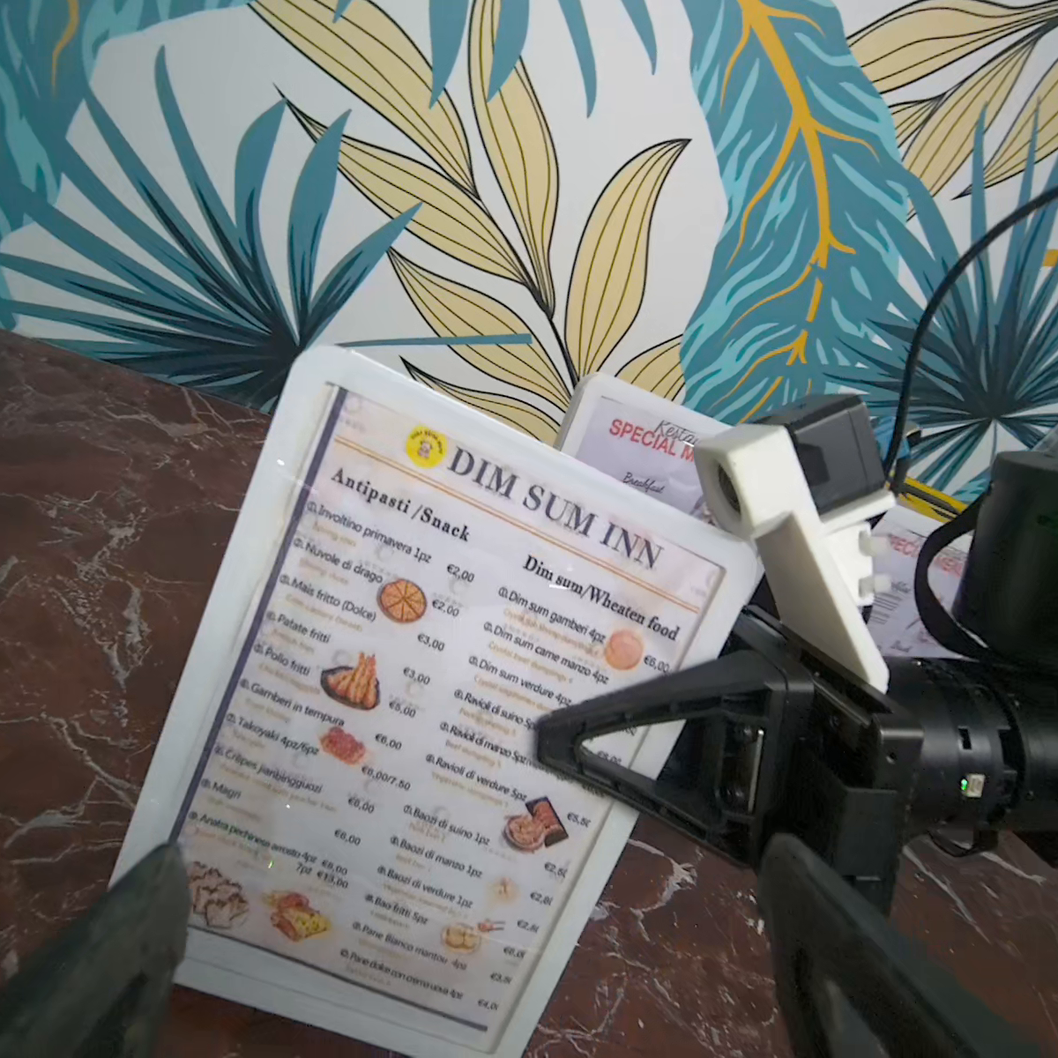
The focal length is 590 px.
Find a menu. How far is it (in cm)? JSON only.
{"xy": [466, 597], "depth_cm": 19.8}
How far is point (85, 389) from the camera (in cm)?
47.6
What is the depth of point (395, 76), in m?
0.460
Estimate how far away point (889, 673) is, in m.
0.204
